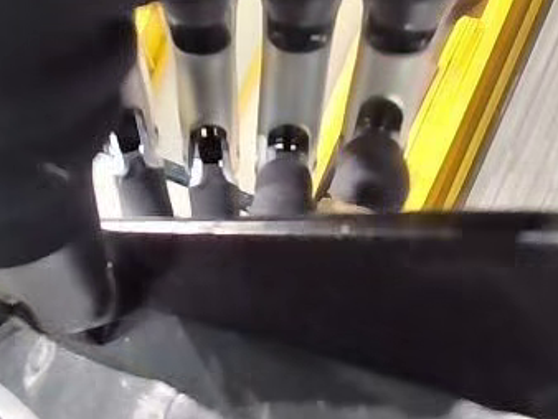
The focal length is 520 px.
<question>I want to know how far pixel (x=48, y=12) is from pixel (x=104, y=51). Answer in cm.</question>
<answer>0.9 centimetres</answer>
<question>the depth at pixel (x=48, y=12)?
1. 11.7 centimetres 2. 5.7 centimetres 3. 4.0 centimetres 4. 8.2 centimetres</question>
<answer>2.</answer>
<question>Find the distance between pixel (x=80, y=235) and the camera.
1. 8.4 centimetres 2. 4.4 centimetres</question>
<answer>1.</answer>
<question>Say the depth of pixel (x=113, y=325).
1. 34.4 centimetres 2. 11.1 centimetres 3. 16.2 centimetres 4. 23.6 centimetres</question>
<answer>2.</answer>
